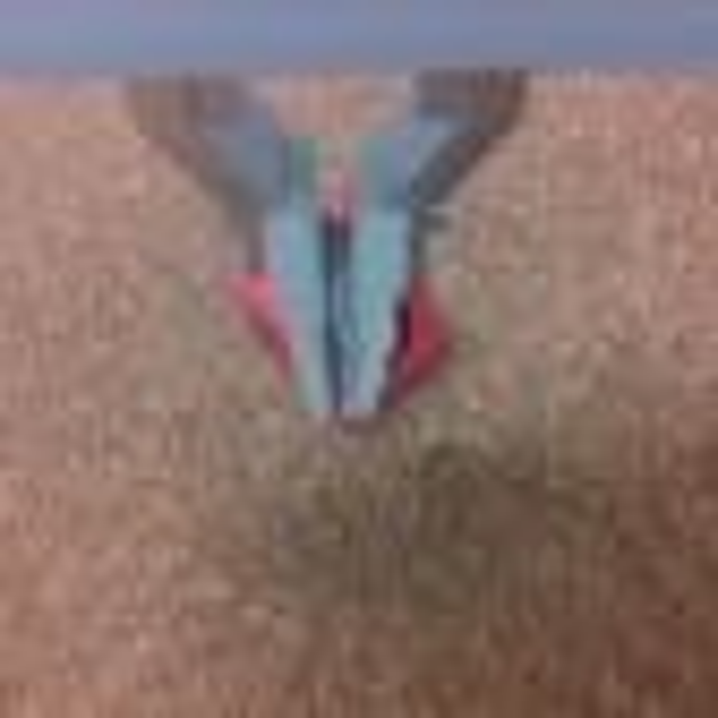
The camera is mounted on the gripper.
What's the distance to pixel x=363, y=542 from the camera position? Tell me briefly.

The camera is 20.5 centimetres from pixel x=363, y=542.

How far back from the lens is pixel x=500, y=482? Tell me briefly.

About 20.8 centimetres.

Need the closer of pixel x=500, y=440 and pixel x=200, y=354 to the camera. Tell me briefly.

Pixel x=500, y=440 sits closer.

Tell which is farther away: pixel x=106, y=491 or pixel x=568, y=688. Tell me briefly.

Looks like pixel x=106, y=491.

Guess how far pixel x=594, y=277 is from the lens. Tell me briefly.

23.8 centimetres, roughly.

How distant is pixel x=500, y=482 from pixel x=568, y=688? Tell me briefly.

Just about 4.8 centimetres.

